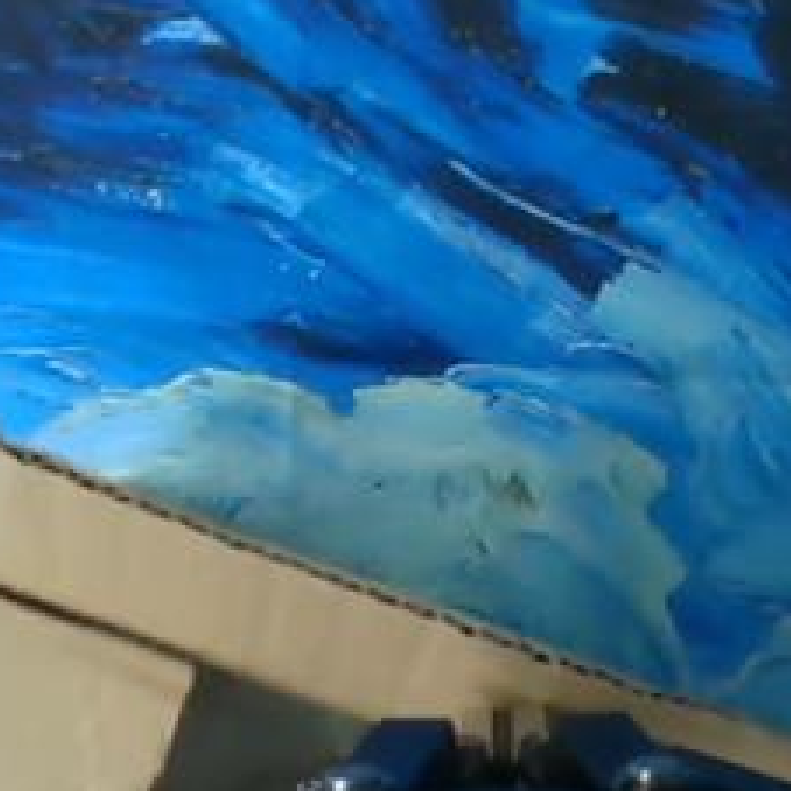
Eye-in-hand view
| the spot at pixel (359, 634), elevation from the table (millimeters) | 173 |
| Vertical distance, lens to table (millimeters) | 429 |
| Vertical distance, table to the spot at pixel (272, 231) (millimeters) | 0 |
